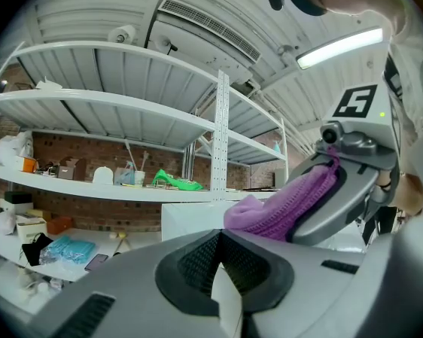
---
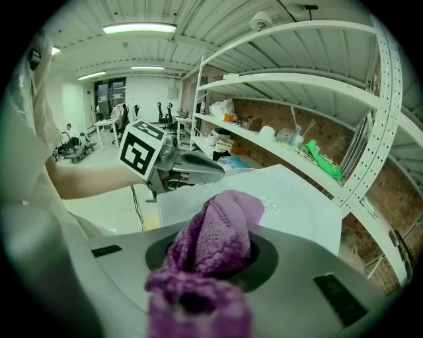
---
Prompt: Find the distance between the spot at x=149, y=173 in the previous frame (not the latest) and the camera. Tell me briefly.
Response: The depth is 104.7cm.

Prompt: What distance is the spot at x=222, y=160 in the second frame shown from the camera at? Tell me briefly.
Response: It's 108.7cm away.

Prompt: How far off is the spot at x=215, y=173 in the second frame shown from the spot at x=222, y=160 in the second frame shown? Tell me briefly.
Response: My estimate is 91.0cm.

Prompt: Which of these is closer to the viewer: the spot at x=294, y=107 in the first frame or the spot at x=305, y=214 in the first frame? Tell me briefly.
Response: The nearer one is the spot at x=305, y=214 in the first frame.

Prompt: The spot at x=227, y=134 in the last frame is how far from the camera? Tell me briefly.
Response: About 165.7cm.

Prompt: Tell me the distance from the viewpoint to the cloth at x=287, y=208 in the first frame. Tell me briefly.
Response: I'd say 7.8cm.

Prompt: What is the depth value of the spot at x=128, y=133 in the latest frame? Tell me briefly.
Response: 10.9cm, roughly.

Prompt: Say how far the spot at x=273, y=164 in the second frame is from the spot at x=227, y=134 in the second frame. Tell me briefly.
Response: It comes to 90.4cm.

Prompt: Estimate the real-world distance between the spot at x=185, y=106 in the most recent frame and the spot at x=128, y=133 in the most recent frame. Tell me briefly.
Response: That's roughly 491.1cm.

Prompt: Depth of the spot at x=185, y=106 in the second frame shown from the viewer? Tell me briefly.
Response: Roughly 394.6cm.

